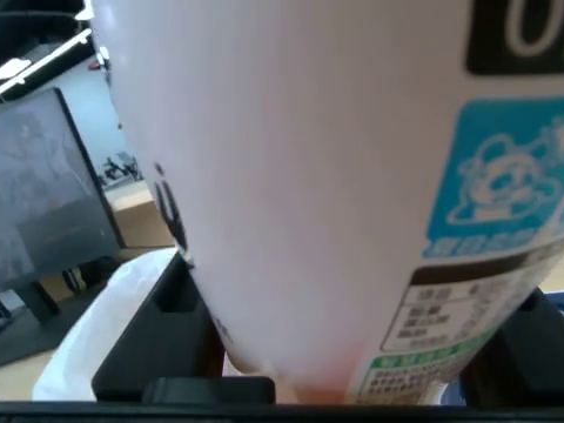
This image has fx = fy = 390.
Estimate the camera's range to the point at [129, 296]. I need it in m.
Roughly 0.430 m.
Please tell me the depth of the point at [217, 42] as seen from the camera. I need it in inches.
That's 1.5 in.
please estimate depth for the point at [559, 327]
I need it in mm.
Close to 74 mm.
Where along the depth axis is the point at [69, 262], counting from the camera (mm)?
Depth: 679 mm.
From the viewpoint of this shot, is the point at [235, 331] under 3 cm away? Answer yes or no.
no
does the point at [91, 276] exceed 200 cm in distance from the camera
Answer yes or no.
no
